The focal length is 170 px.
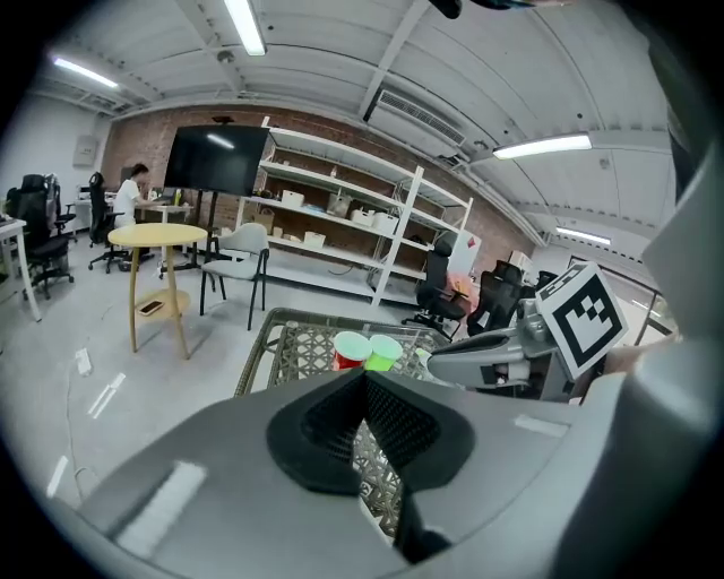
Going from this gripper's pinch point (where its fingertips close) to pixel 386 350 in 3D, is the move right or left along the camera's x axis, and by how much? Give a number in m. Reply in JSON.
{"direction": "right", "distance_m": 0.045}

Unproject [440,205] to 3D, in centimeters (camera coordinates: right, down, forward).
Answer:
(140.2, -143.0, 266.4)

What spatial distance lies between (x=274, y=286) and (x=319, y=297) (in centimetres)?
59.6

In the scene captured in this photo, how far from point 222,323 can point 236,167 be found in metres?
1.433

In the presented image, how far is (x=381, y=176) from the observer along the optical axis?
2329 millimetres

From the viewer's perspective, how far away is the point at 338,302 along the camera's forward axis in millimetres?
2213

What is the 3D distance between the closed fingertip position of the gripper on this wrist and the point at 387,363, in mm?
242

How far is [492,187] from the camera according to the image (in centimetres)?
281.8

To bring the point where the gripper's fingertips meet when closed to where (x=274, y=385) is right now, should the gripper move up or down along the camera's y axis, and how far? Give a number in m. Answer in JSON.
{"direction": "down", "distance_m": 0.125}

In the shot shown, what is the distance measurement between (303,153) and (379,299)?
2359 mm

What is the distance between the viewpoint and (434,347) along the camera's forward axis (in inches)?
22.28

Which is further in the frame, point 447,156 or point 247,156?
point 447,156

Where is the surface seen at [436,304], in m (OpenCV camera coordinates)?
(0.848, 0.201, 1.817)

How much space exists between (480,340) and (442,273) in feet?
6.984

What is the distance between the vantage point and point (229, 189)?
4.205 feet

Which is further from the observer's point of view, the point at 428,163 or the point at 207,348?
the point at 428,163

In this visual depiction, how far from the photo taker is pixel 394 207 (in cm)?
238.8

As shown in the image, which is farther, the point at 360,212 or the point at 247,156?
the point at 360,212

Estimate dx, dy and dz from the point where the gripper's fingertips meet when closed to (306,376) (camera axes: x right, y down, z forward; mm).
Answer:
(-118, 127, 204)

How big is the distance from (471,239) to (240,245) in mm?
3075

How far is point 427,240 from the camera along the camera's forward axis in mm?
2848

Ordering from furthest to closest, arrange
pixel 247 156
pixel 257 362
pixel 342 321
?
pixel 247 156
pixel 342 321
pixel 257 362

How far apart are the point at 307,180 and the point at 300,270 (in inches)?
48.70

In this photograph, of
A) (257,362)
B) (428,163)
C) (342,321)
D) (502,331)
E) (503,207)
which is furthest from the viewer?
(503,207)

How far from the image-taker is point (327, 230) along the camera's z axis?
2.508m

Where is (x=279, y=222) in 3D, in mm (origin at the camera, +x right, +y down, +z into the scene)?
(-1185, -958, 2304)

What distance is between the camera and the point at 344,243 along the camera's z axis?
264.5cm
